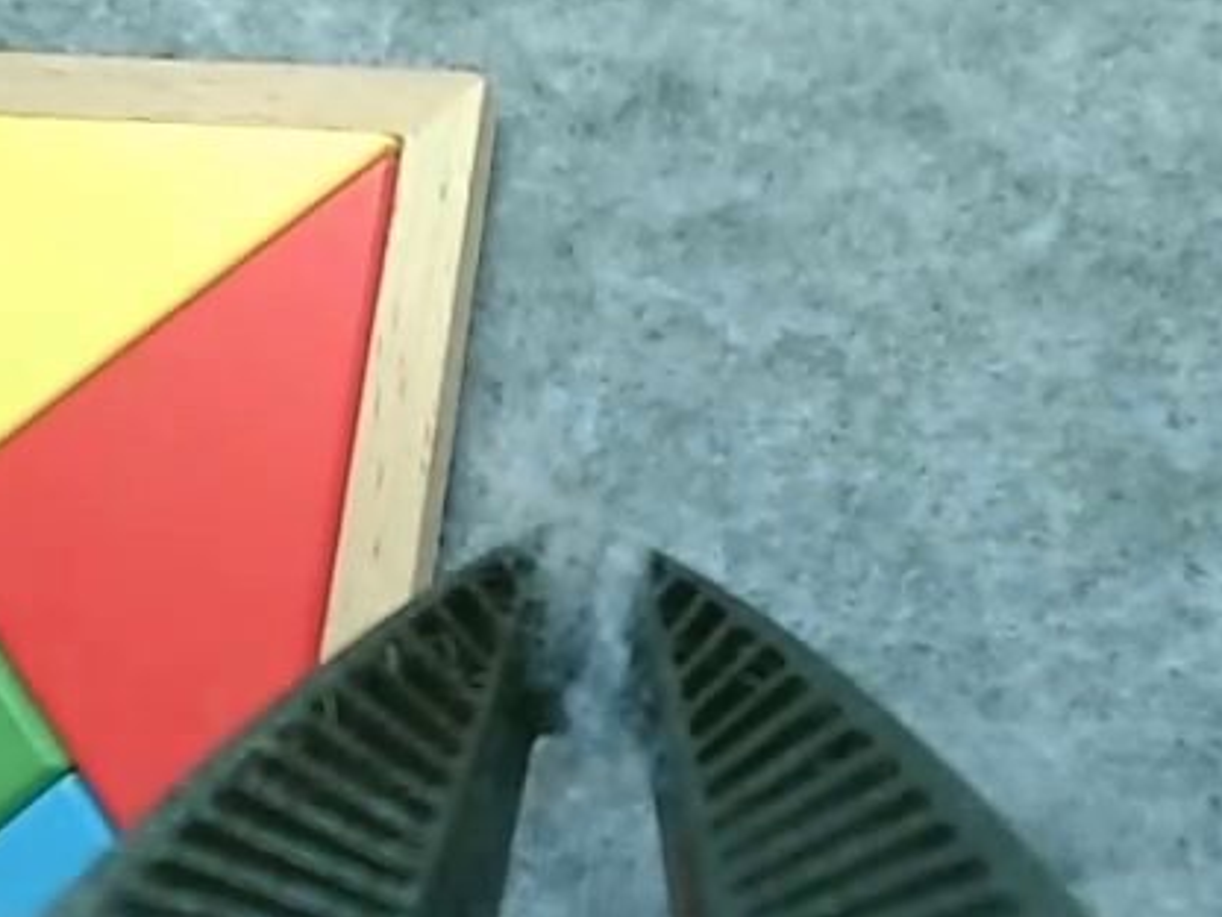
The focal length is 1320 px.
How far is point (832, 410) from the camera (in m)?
0.16
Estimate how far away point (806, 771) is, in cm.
9.8
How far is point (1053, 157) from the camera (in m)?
0.17
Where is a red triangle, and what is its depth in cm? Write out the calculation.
Location: (145, 539)
Edges: (140, 342), (327, 588)
Apparent size = √((327 - 140)² + (588 - 342)²) = 309 px
Real size ≈ 3.8 cm
Distance = focal length × real size / apparent size = 1320 × 3.8 / 309 = 16.2 cm
